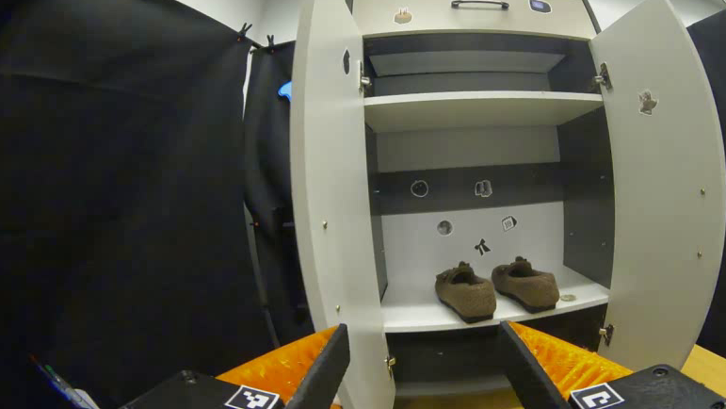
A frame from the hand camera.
the surface at column 527, row 375 z distance from camera - 3.5 inches
distance between the surface at column 388, row 222 and the surface at column 600, row 210 - 20.6 inches
the surface at column 388, row 222 camera depth - 31.0 inches
